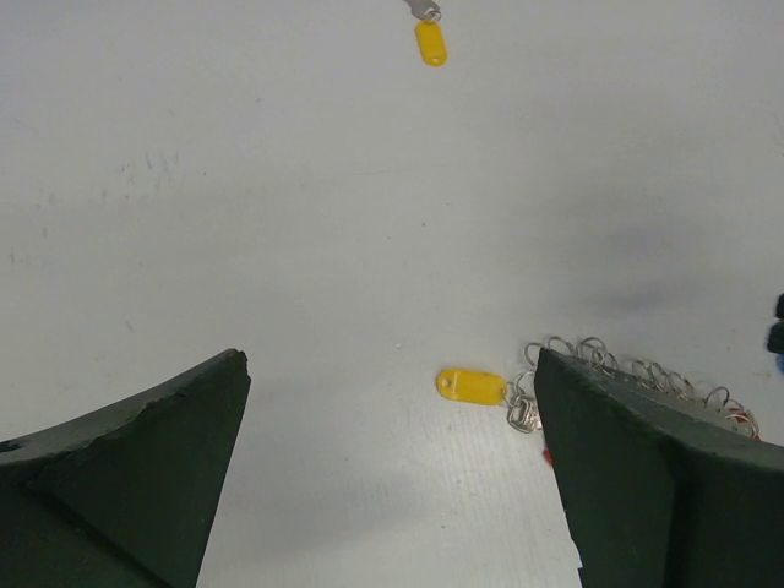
<question>Determine the physical width of the yellow tag at pixel <458, 385>. Use millimeters. Leave out the unit.</question>
<answer>21</answer>
<question>The yellow tag at pixel <458, 385>, length end to end? Use millimeters. Leave out the unit.</question>
<answer>51</answer>
